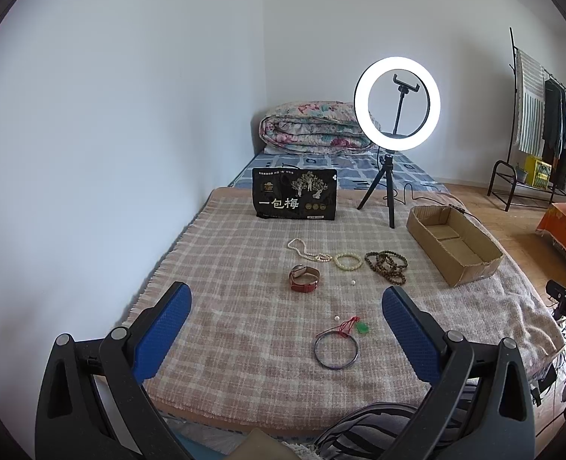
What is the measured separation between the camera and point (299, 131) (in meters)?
1.295

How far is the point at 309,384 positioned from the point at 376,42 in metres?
2.052

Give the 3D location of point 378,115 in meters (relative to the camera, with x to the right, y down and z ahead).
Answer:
(0.775, -0.925, 1.600)

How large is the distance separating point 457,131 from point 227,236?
214.6cm

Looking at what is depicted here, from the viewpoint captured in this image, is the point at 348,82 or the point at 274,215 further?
the point at 348,82

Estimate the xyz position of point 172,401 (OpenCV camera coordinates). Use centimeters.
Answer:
(-15.9, 25.2, 23.8)

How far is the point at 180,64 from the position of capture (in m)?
0.485

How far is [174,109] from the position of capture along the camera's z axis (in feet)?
1.693

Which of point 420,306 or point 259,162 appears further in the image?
point 259,162

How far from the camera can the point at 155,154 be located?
47.3 centimetres

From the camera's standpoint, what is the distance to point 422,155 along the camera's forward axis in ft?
5.605

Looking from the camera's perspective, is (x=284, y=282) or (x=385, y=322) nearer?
(x=385, y=322)

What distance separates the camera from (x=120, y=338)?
0.203ft

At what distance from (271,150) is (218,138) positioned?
0.572 metres

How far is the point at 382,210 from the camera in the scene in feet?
2.264

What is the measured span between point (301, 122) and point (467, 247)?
1118 mm

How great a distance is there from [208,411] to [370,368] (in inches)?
9.45

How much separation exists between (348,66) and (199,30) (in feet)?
4.354

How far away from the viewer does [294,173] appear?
0.612 m

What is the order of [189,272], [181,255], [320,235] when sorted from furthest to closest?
[320,235]
[181,255]
[189,272]

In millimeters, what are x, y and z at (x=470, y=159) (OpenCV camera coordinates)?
(1812, -654, 1605)

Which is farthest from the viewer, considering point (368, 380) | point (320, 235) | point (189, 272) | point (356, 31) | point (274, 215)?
point (356, 31)

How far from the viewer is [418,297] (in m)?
0.384
